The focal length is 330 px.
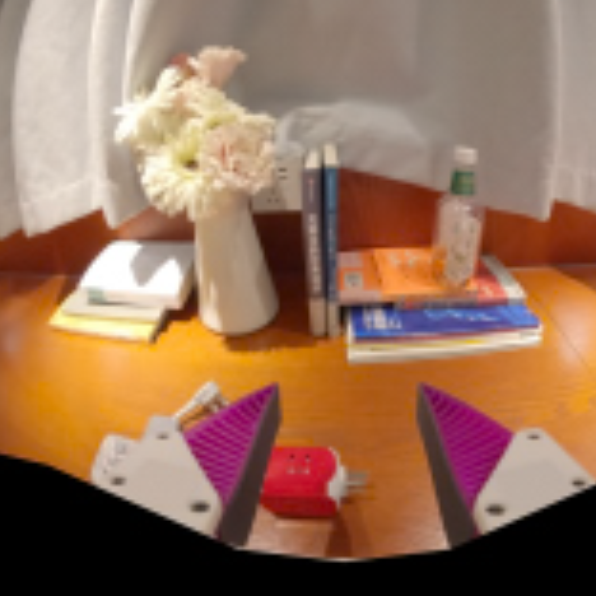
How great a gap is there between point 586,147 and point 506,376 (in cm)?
44.0

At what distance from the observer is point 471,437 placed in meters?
0.099

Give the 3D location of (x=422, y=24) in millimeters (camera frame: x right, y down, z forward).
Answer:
(179, -422, 361)

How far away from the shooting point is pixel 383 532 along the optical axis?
0.783ft

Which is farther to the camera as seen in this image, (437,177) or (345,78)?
(437,177)

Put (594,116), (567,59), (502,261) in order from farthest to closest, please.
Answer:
(502,261)
(594,116)
(567,59)

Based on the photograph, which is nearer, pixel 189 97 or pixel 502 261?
pixel 189 97

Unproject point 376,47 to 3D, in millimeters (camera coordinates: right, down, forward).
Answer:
(108, -381, 396)

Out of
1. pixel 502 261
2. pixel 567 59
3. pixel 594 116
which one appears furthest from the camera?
pixel 502 261

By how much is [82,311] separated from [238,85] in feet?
1.582

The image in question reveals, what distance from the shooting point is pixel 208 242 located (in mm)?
440

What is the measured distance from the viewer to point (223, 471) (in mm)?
91

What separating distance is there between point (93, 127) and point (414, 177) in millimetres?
502

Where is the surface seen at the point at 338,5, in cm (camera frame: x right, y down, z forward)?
(4.2, -43.0, 35.1)

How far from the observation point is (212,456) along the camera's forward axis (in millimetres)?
98

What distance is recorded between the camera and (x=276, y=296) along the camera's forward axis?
0.536m

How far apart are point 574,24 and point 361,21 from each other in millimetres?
404

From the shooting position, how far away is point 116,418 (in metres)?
0.367

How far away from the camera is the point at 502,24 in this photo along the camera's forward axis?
0.902 feet

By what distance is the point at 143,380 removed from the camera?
0.425 m

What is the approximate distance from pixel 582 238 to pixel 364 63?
1.912 ft

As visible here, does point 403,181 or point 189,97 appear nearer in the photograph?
point 189,97

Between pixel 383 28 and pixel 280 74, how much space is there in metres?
0.180
